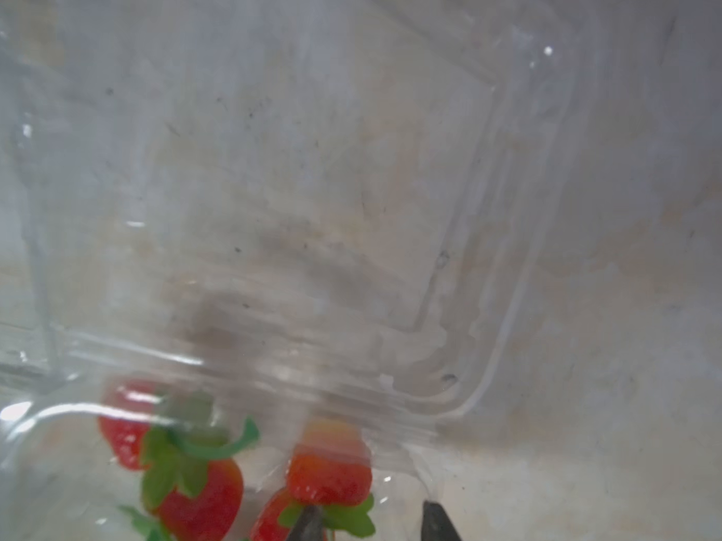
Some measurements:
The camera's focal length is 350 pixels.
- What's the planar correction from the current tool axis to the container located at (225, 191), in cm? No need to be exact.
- left by 4 centimetres, up by 7 centimetres
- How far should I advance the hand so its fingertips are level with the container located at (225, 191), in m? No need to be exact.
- approx. 0.04 metres
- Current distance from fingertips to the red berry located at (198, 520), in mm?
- approx. 49 millimetres
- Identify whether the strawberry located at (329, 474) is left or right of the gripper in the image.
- left
